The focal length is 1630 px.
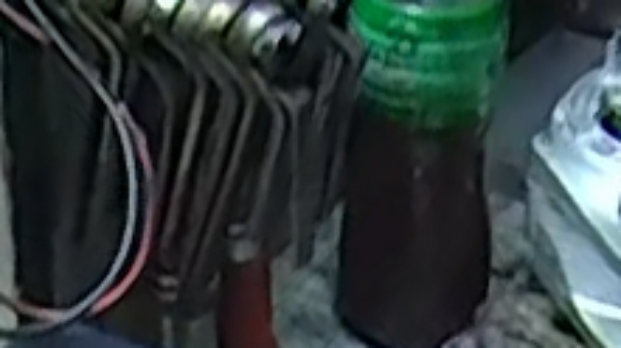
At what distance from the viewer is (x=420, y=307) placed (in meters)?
0.858

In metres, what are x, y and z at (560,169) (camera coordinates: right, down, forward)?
(0.126, -0.002, 0.817)

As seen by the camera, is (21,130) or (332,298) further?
(332,298)

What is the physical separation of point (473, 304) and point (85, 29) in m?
0.298

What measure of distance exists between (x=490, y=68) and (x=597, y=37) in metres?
0.375

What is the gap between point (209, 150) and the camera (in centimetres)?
66.9

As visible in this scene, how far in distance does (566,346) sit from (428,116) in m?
0.135

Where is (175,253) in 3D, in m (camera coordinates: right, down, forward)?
(-0.059, 0.035, 0.728)

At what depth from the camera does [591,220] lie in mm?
781

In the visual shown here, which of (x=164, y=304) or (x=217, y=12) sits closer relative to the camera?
(x=217, y=12)

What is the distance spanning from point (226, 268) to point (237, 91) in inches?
6.15

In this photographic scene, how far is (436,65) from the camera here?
30.38 inches

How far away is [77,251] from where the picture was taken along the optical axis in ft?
2.408

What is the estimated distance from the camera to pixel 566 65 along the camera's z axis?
1127 millimetres

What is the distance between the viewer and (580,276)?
0.806 m

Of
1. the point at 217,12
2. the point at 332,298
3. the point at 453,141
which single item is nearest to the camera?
the point at 217,12

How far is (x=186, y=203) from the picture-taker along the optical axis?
694mm

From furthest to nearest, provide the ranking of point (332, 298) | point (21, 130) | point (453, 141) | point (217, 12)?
point (332, 298) → point (453, 141) → point (21, 130) → point (217, 12)

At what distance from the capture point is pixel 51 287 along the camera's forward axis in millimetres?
736

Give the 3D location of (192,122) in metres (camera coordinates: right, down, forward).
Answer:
(-0.048, -0.021, 0.663)

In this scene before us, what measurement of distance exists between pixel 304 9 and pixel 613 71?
0.881 ft

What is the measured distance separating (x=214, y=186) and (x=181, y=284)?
6.4 cm
